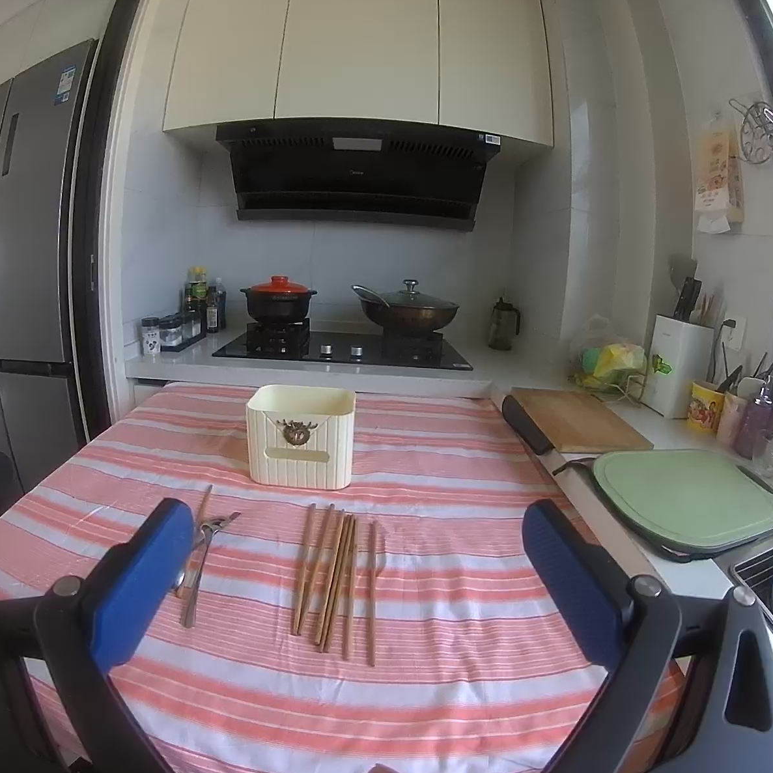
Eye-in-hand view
Input: I'm about to grab the cream utensil holder at (299, 430). How wide is it (millimetres)?
Output: 160
Input: Please check if the red-lidded pot's width goes beyond 400 millimeters. True or false?
Output: false
Input: Is the red-lidded pot or is the cream utensil holder at (299, 430) the farther one from the camera?
Output: red-lidded pot
Input: What's farther from the viewpoint: the wooden cutting board or the stove at (292, 341)?
Output: stove
